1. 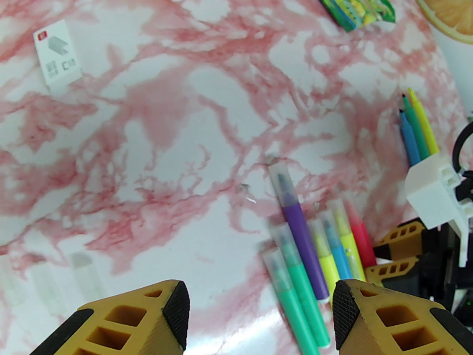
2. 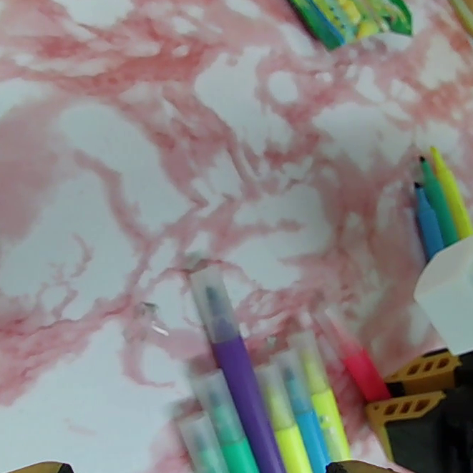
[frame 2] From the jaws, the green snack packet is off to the right as seen in the photo.
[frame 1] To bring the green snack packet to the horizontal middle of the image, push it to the left.
